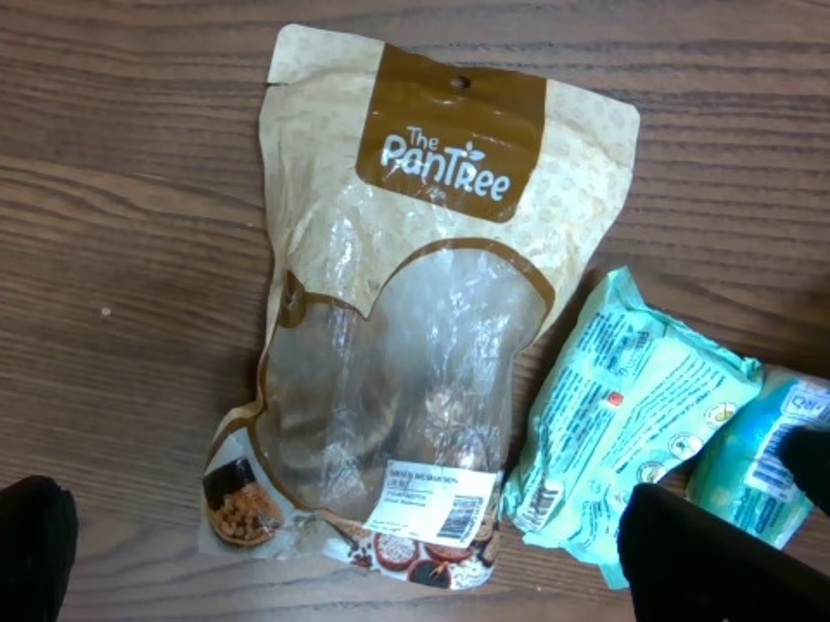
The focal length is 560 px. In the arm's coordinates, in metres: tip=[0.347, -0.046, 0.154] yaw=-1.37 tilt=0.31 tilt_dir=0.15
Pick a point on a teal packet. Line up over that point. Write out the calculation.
Teal packet: pixel (645, 386)
Going straight down, the gripper lands at: (332, 354)
Error right in the picture ~ 0.127 m
Error up in the picture ~ -0.014 m
Picture right, in the arm's axes = (cos(yaw), sin(yaw)) = (cos(-1.37), sin(-1.37)) = (0.199, -0.980)
Picture up, in the arm's axes = (-sin(yaw), cos(yaw)) = (0.980, 0.199)
Move = error right * picture right + error up * picture up = 0.127 * (0.199, -0.980) + (-0.014) * (0.980, 0.199) = (0.012, -0.127) m
Target = tip + move = (0.347, -0.046) + (0.012, -0.127) = (0.359, -0.173) m
Length of the move = sqrt(0.012**2 + (-0.127)**2) = 0.128 m
Lined up already (within 0.02 m)? 0.128 >= 0.02, so no
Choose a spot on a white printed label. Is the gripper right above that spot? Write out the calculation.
White printed label: pixel (434, 498)
Going straight down, the gripper lands at: (332, 354)
Error right in the picture ~ 0.042 m
Error up in the picture ~ -0.061 m
Picture right, in the arm's axes = (cos(yaw), sin(yaw)) = (cos(-1.37), sin(-1.37)) = (0.199, -0.980)
Picture up, in the arm's axes = (-sin(yaw), cos(yaw)) = (0.980, 0.199)
Move = error right * picture right + error up * picture up = 0.042 * (0.199, -0.980) + (-0.061) * (0.980, 0.199) = (-0.051, -0.053) m
Target = tip + move = (0.347, -0.046) + (-0.051, -0.053) = (0.296, -0.099) m
Length of the move = sqrt((-0.051)**2 + (-0.053)**2) = 0.074 m
Lined up (within 0.02 m)? 0.074 >= 0.02, so no
